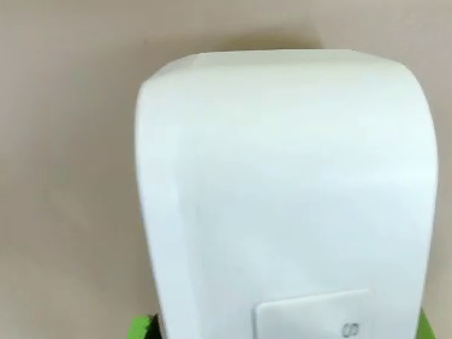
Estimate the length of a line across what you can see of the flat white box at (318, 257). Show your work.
Real size: about 5.0 cm
Edges: (151, 259), (428, 257)
Size in the image = sqrt((428 - 151)^2 + (259 - 257)^2) = 277 px
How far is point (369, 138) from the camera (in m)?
0.068
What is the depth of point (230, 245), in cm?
7.1
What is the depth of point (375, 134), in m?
0.069
